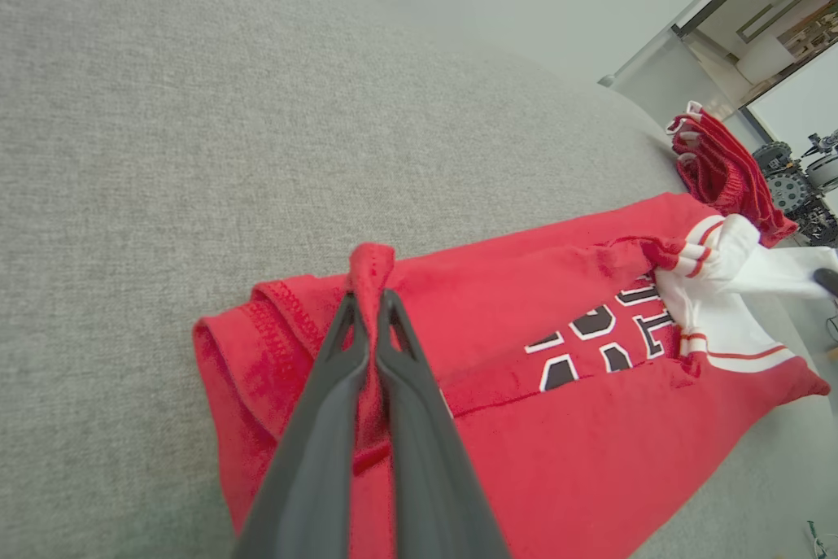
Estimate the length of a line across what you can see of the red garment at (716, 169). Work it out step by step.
Real size: about 16.0 cm
Edge pixels: (673, 122), (781, 239)
Apparent size = sqrt((781 - 673)^2 + (239 - 122)^2) = 159 px
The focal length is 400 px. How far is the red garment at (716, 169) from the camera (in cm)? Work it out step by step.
Depth = focal length * real size / apparent size = 400 * 16.0 / 159 = 40.3 cm
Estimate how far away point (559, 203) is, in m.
0.26
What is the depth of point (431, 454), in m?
0.06
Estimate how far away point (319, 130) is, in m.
0.19
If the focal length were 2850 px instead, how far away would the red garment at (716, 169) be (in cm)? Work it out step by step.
Depth = focal length * real size / apparent size = 2850 * 16.0 / 159 = 286.8 cm
